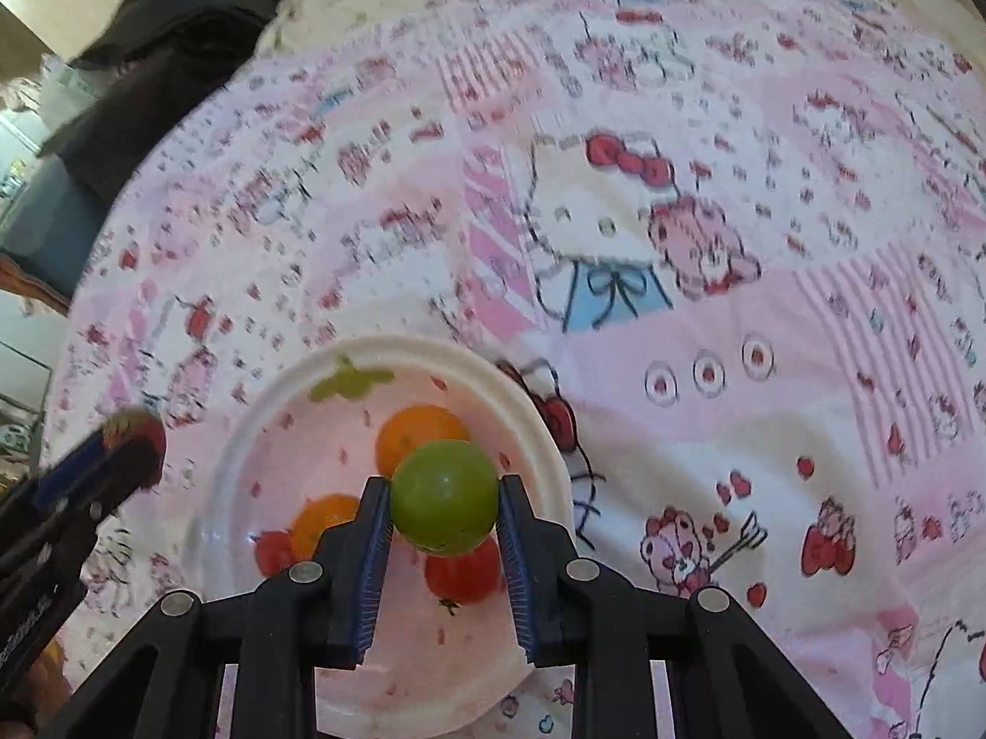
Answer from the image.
Between the green fruit located at [444, 490] and the pink Hello Kitty bedsheet located at [728, 206], the one that comes first in depth is the green fruit.
A grasp on the green fruit located at [444, 490] requires a jaw opening of about 2.9 cm.
Seen from the camera, the pink plate located at [435, 667] lies at a depth of 16.5 cm.
